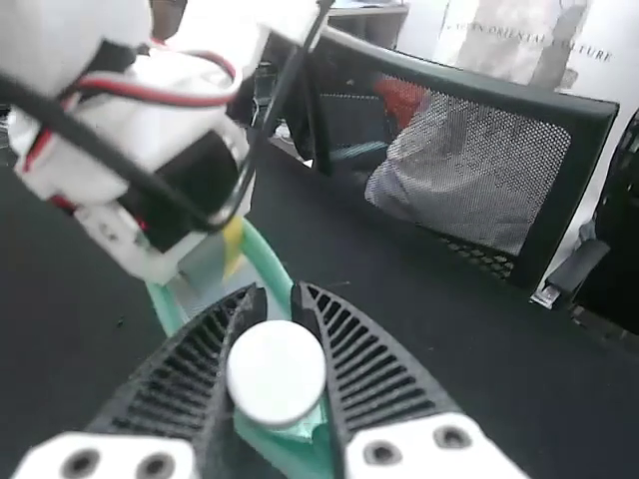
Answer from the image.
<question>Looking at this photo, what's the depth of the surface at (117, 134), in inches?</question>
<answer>Its depth is about 4.3 in.</answer>
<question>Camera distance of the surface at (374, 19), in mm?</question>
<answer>It's about 2015 mm away.</answer>
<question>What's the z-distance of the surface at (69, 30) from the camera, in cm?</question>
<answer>That's 9.1 cm.</answer>
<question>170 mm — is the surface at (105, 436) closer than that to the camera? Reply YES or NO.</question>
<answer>YES</answer>
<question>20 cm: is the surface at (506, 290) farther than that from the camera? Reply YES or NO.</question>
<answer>YES</answer>
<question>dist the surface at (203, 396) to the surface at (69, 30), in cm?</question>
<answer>Just about 7.8 cm.</answer>
